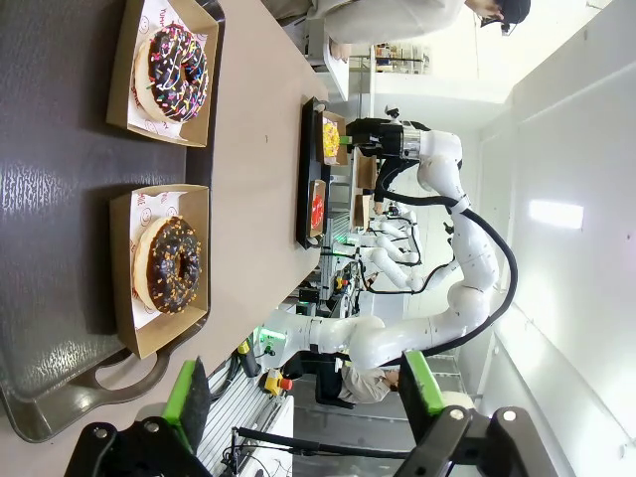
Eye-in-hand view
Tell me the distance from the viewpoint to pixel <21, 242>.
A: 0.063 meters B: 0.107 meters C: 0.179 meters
C
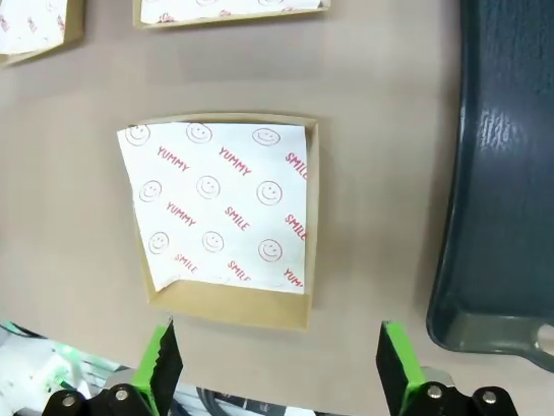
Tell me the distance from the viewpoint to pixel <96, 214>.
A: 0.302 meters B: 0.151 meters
A
